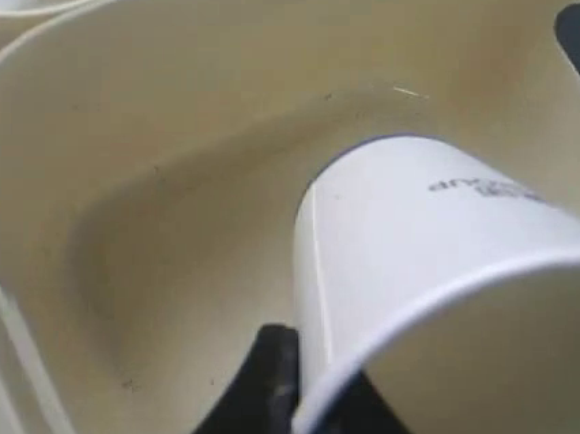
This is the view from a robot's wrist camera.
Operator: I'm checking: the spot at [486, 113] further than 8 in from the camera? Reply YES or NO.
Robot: YES.
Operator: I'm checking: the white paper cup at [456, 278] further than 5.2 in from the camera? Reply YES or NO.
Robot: NO.
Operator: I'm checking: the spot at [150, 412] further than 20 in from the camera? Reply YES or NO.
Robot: NO.
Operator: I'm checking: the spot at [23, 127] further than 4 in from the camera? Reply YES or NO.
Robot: YES.
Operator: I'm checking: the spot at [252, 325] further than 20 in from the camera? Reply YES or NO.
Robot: NO.
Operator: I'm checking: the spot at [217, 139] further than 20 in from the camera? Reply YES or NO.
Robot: NO.
